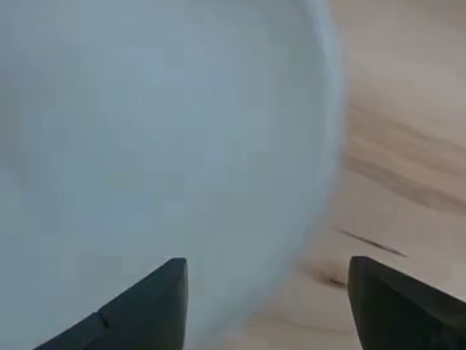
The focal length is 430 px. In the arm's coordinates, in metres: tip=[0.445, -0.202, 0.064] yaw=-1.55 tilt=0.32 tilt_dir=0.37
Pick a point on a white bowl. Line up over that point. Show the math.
White bowl: pixel (76, 111)
Where the gripper would land: (272, 233)
Gap right in the image ≈ -0.083 m
Gap up in the image ≈ 0.051 m
Image right, in the arm's axes = (cos(yaw), sin(yaw)) = (cos(-1.55), sin(-1.55)) = (0.021, -1.000)
Image up, in the arm's axes = (-sin(yaw), cos(yaw)) = (1.000, 0.021)
Move = gap right × image right + gap up × image up = -0.083 × (0.021, -1.000) + 0.051 × (1.000, 0.021) = (0.049, 0.084) m
Goal = tip + move = (0.445, -0.202) + (0.049, 0.084) = (0.494, -0.118) m
Distance to move = √(0.049² + 0.084²) = 0.097 m
Lined up before the move (within 0.02 m)? 0.097 ≥ 0.02, so no
